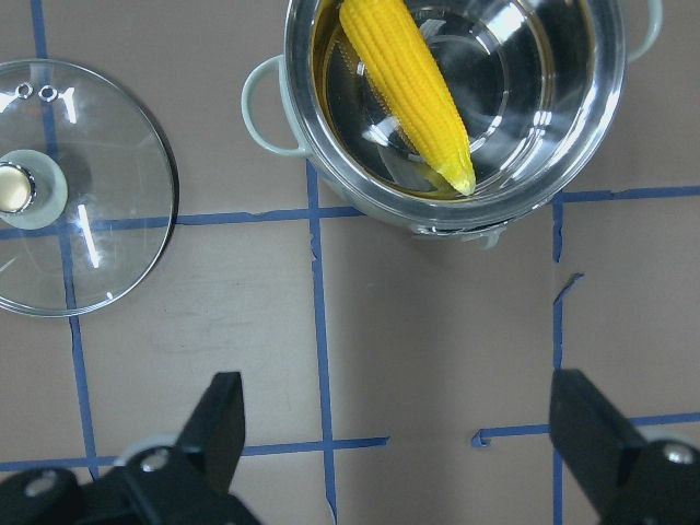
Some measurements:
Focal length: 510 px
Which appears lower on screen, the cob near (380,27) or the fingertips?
The fingertips.

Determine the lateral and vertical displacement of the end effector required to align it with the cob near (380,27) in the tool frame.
Left 0.2cm; up 16.5cm.

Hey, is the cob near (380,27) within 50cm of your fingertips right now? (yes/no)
Yes.

